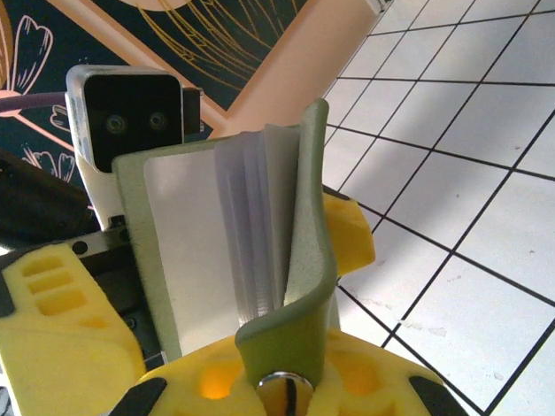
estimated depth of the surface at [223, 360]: 7.0 centimetres
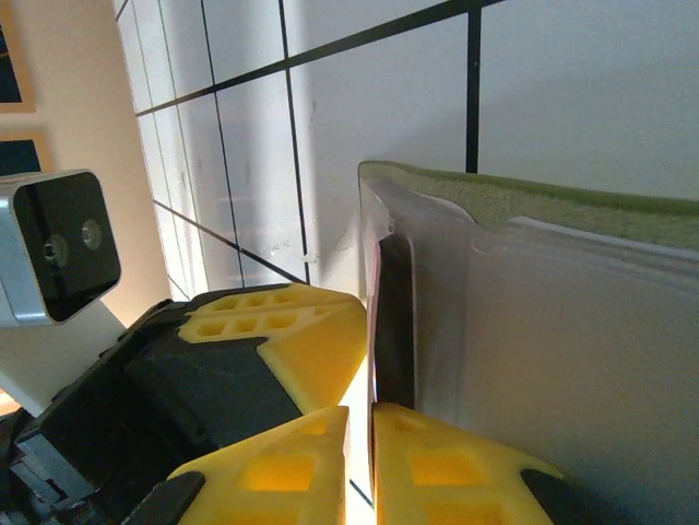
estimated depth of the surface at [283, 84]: 18.6 centimetres
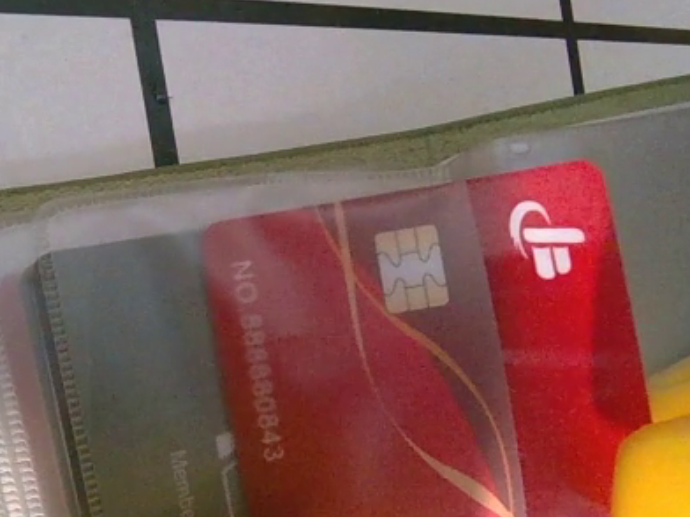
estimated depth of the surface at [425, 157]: 12.5 centimetres
